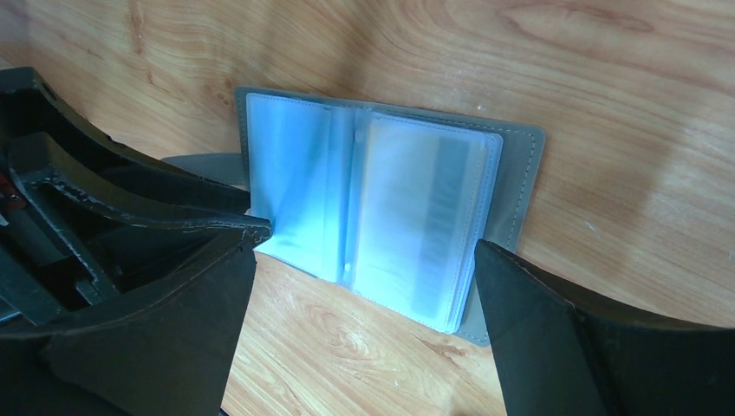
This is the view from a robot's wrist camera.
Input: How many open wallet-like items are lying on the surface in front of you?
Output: Just one
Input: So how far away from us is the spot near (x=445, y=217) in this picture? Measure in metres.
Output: From where the picture was taken, the spot near (x=445, y=217) is about 0.157 meters away.
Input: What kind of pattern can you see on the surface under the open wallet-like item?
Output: Wood grain
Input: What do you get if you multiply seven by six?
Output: Seven multiplied by six is forty-two.
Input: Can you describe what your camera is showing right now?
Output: I'm looking down at a wooden-looking surface with an open, grey wallet-like holder lying on it, with pale, bluish see-through sleeves inside. Dark gripper parts reach in from the left and the bottom of the view.
